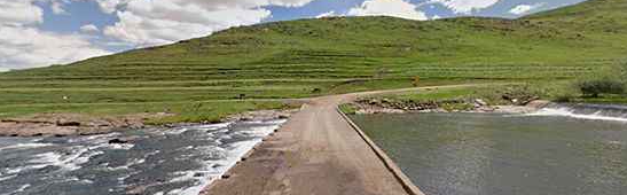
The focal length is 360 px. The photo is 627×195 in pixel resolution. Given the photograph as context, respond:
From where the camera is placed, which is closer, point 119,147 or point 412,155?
point 412,155

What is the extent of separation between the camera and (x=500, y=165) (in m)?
18.4

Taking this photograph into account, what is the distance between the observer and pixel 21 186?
18164 millimetres

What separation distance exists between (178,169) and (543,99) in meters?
54.3

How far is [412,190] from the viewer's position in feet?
39.5

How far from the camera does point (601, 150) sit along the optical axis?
70.5ft

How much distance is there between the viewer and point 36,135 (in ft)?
118

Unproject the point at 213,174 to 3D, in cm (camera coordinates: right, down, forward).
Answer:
(-507, 396, 1886)

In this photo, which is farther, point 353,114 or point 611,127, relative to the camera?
point 353,114

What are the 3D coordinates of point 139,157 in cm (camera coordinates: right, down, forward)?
(-1128, 390, 2412)

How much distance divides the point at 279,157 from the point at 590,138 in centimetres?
2369

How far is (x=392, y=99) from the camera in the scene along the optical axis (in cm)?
5666

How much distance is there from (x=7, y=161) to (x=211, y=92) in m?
49.1

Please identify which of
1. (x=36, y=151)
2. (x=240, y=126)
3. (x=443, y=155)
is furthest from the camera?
(x=240, y=126)

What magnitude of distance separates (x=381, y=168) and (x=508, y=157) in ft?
30.1

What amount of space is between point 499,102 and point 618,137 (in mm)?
28391

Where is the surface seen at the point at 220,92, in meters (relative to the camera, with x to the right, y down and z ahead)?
(-18.42, -1.09, 73.10)

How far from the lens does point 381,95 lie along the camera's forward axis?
60673 mm

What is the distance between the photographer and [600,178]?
15.6m

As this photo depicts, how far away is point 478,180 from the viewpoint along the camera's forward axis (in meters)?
15.7

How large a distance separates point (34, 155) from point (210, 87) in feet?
176

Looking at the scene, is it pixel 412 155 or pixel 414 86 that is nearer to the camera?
pixel 412 155

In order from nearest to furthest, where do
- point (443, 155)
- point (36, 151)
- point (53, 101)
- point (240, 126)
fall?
point (443, 155) < point (36, 151) < point (240, 126) < point (53, 101)
